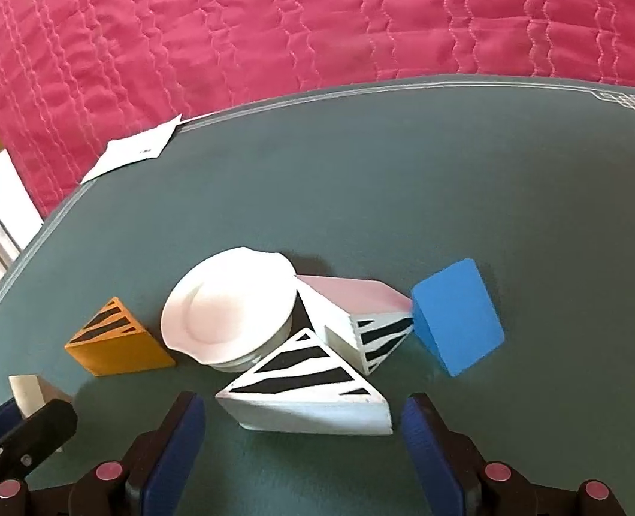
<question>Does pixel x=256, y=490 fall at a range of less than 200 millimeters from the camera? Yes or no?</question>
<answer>yes</answer>
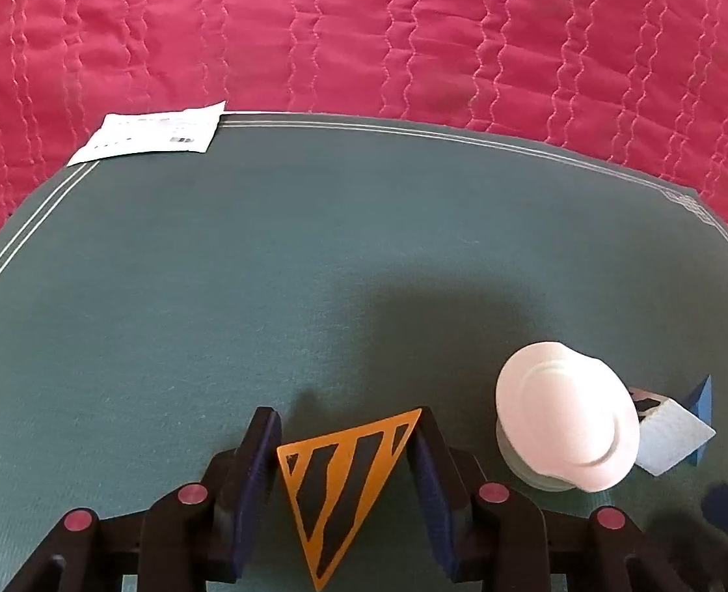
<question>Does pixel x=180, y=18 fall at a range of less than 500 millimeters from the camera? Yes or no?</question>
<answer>yes</answer>
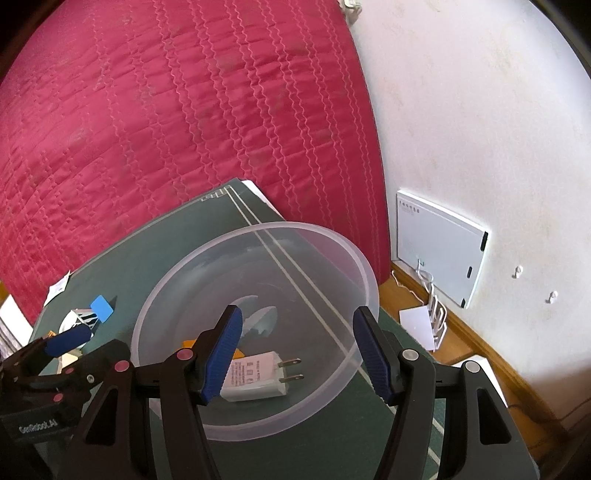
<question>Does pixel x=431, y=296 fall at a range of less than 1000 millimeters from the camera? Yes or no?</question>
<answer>yes</answer>
